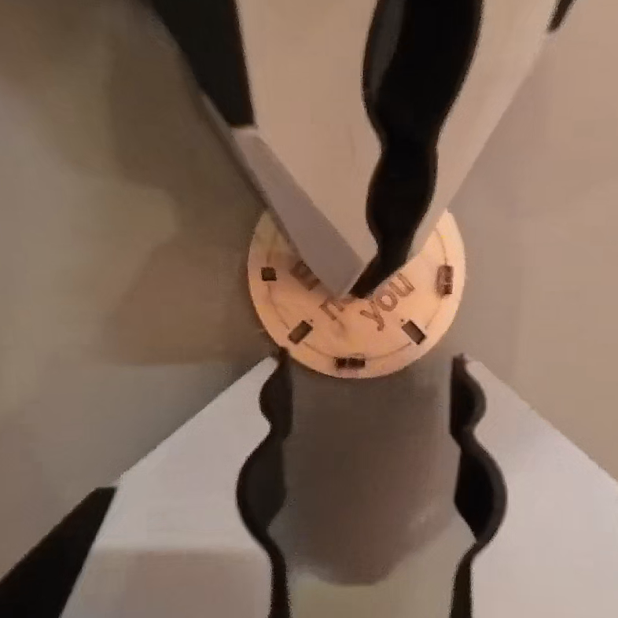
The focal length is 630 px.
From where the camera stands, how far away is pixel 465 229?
0.16 metres

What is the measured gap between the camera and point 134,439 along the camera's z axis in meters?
0.17

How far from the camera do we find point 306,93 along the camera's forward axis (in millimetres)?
98

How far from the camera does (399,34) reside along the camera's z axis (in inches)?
4.63

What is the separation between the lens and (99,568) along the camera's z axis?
78 millimetres

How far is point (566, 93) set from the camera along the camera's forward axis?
151mm

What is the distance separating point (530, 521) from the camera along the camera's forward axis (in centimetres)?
8.1
